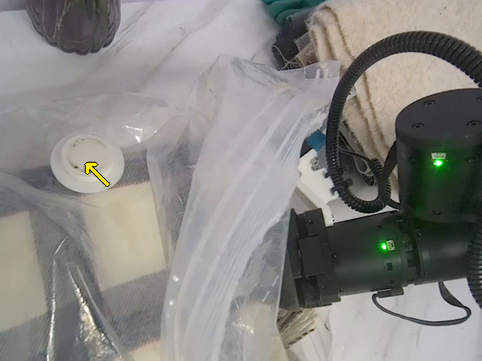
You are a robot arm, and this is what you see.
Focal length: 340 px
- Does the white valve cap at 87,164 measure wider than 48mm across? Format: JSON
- {"estimate": true}
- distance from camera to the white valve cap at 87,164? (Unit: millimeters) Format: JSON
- {"estimate_mm": 321}
